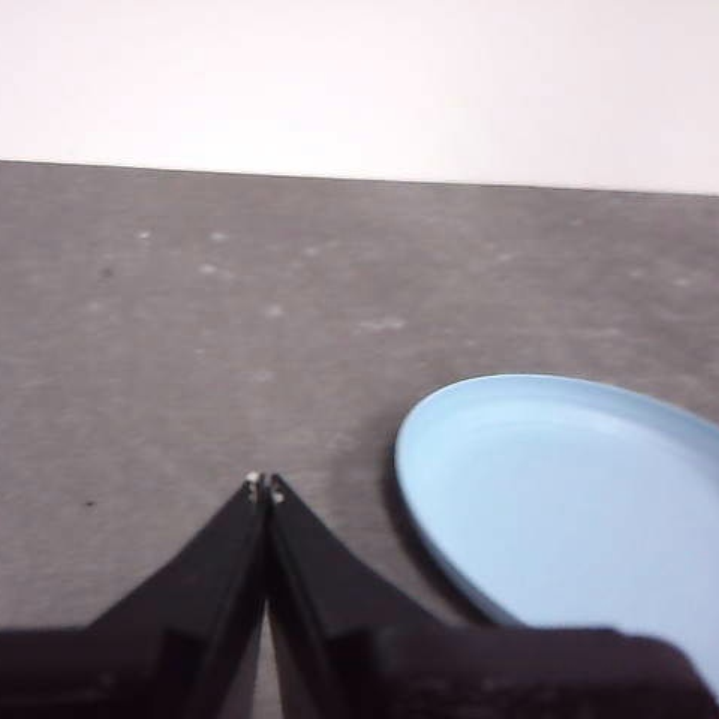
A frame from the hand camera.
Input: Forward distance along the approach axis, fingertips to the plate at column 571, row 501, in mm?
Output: Around 169 mm.
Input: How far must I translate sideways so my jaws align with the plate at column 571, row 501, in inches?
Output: Right by 5.8 in.
